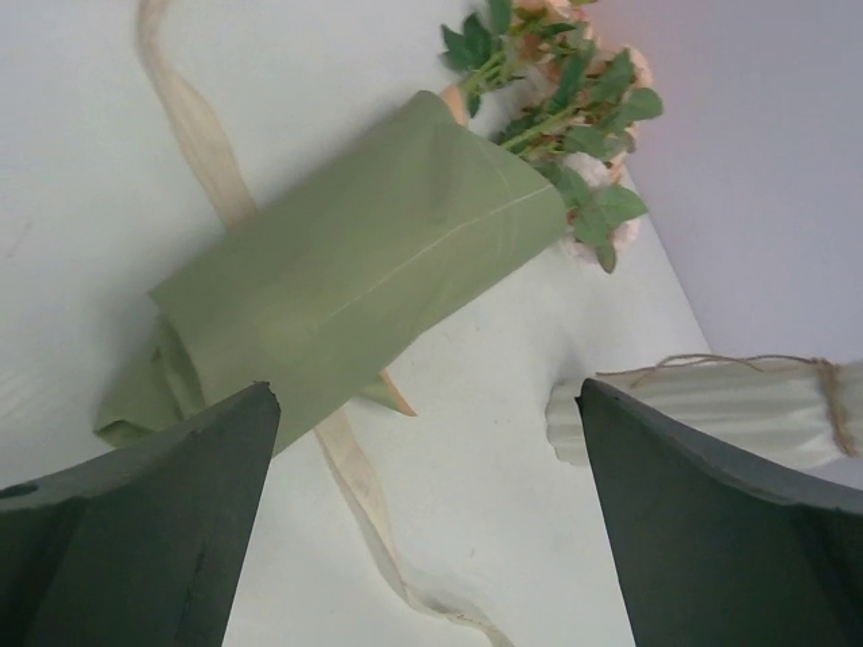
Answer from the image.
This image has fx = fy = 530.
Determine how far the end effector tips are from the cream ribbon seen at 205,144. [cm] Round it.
23 centimeters
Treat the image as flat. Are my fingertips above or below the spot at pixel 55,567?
above
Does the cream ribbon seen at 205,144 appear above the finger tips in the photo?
yes
